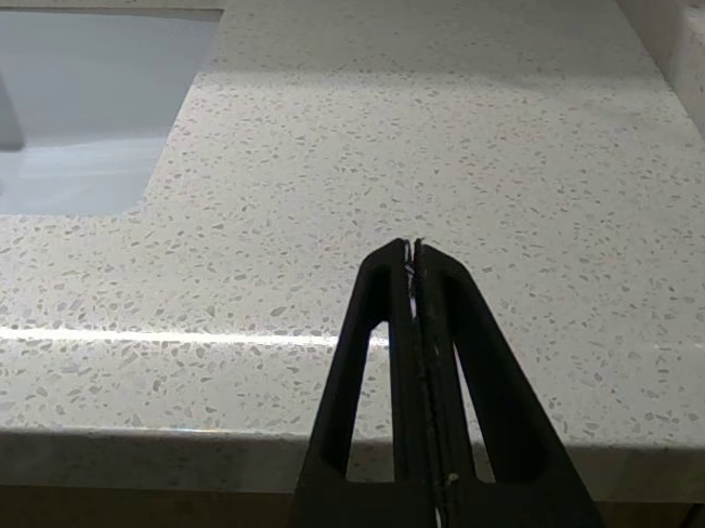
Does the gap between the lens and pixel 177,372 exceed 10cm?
yep
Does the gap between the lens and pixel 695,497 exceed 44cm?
nope
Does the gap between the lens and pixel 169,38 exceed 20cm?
yep
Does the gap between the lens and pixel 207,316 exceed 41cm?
nope
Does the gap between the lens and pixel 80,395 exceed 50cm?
nope
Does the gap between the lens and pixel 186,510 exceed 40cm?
nope
